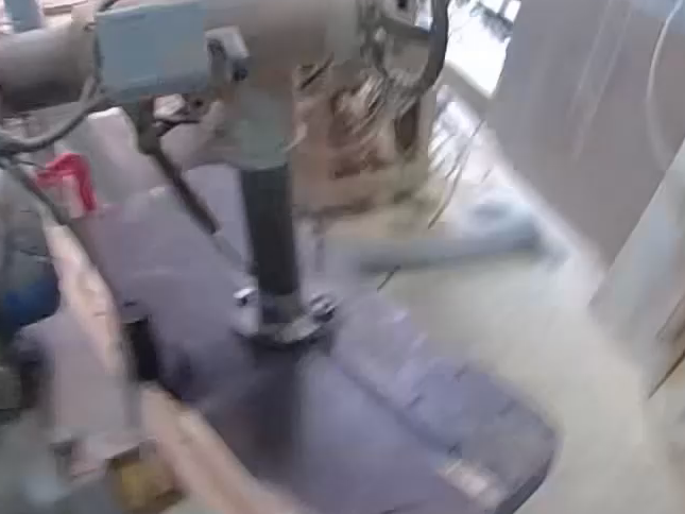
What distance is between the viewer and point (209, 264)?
105.8cm

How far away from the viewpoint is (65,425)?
63.4 cm

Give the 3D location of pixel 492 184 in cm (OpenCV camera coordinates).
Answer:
(54.1, -25.9, 232.3)

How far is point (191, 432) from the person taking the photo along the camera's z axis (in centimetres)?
77.2

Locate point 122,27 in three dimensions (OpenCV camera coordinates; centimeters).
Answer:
(-17.5, -17.1, 46.9)

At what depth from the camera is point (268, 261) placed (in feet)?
2.956

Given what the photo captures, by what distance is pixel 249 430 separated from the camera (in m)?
0.805

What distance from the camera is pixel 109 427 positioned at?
2.172 feet

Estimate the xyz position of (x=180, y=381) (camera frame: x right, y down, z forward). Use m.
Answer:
(-0.218, 0.170, 0.852)

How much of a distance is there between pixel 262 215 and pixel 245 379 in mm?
225

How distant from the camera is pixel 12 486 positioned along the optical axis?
0.568 m

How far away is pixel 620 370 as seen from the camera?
160.7cm

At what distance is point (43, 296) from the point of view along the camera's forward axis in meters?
0.654
